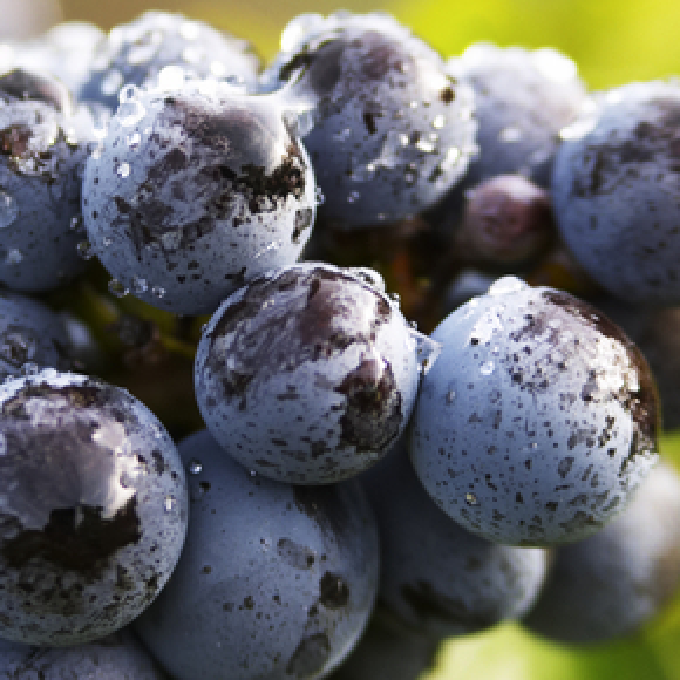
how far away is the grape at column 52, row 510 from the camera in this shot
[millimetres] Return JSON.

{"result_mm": 78}

